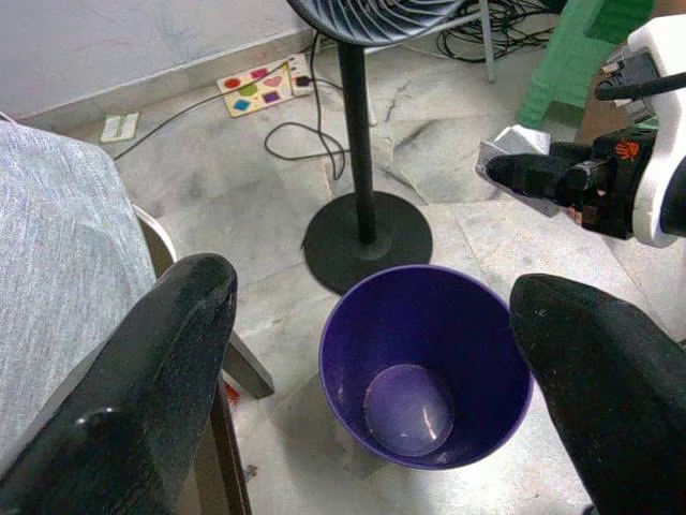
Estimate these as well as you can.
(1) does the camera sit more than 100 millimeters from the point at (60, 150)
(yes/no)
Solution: yes
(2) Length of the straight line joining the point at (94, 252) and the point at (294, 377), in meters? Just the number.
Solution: 0.669
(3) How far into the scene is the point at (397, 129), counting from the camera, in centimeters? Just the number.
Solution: 116.7
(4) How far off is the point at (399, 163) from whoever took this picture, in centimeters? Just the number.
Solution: 110.0
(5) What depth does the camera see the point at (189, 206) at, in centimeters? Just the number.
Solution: 107.0
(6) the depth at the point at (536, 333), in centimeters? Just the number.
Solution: 9.2
